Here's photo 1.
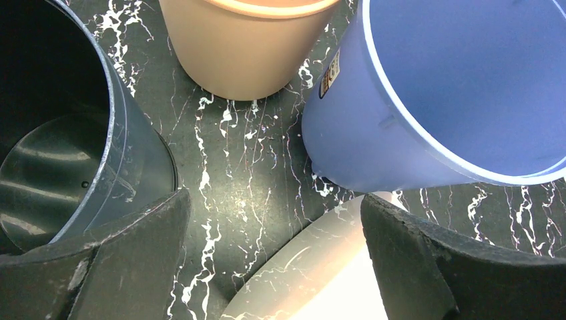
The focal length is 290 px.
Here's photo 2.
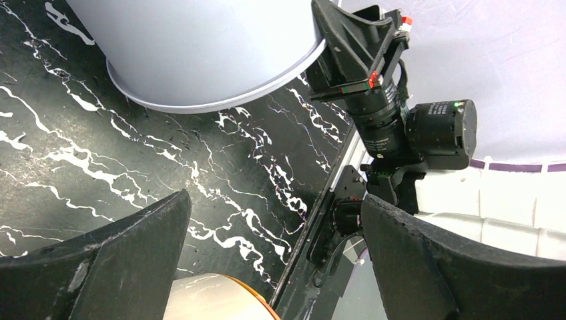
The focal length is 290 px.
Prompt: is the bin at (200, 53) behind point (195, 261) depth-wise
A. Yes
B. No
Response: B

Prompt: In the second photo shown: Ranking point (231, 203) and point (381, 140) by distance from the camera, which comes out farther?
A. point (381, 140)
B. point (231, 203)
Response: B

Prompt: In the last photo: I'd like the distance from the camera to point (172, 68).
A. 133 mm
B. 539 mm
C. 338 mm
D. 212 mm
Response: D

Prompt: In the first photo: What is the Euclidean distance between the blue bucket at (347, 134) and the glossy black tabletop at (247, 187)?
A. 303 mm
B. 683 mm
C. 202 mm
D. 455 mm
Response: C

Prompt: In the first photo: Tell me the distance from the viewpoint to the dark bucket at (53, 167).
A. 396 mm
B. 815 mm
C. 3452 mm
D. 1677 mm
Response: A

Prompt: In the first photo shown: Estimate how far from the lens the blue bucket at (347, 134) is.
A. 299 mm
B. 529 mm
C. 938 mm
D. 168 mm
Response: A

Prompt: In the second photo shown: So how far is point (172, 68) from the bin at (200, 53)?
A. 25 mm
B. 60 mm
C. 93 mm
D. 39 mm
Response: A

